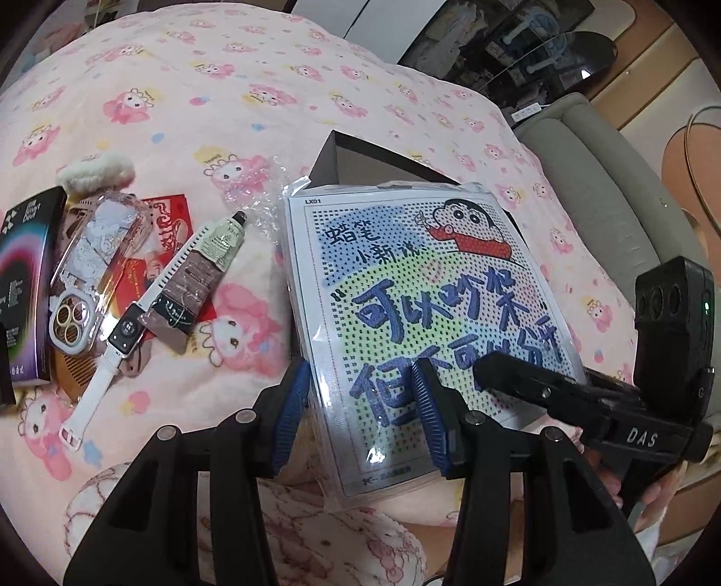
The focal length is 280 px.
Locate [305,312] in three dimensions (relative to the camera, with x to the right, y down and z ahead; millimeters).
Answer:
(-26, 9, 134)

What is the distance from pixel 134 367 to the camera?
0.517ft

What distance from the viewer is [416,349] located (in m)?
0.134

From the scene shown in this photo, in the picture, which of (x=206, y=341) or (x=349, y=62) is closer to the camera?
(x=206, y=341)

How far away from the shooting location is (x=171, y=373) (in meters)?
0.172

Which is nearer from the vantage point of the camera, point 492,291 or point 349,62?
point 492,291

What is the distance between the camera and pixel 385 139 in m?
0.472

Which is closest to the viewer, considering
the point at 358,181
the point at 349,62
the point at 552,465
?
the point at 552,465

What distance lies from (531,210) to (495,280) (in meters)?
0.630

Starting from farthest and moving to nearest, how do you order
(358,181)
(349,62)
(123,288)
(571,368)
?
(349,62)
(358,181)
(123,288)
(571,368)

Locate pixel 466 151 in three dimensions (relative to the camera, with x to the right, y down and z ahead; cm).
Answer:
(30.5, -40.4, 67.1)

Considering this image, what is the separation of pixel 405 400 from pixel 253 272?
187 millimetres

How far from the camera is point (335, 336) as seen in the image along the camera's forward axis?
130mm

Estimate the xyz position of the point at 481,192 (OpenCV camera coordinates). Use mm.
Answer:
(102, -85, 205)

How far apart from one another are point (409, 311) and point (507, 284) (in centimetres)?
7.5

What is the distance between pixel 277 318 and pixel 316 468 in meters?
0.132

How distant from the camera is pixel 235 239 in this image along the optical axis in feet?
0.785

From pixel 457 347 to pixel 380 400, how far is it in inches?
1.98

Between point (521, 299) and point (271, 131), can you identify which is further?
point (271, 131)

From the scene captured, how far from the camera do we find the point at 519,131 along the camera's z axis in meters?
1.088

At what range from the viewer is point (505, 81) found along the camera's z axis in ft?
4.458

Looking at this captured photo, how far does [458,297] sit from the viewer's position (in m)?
0.152

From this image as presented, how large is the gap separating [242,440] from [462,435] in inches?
2.54
